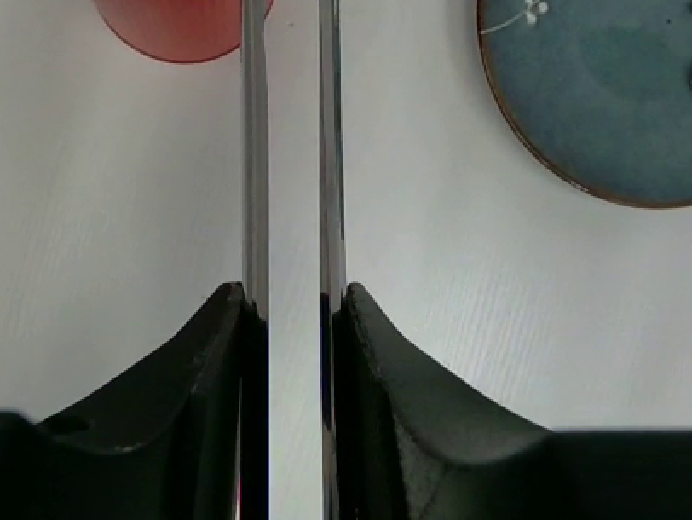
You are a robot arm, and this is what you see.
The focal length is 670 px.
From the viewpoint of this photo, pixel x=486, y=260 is 40.0 cm away.
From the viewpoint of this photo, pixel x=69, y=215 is 35.6 cm away.
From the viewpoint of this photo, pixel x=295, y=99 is 37.2 cm away.
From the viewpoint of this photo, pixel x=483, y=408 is 8.4 cm away.
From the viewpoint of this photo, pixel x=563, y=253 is 40.8 cm away.
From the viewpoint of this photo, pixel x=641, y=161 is 39.6 cm away.
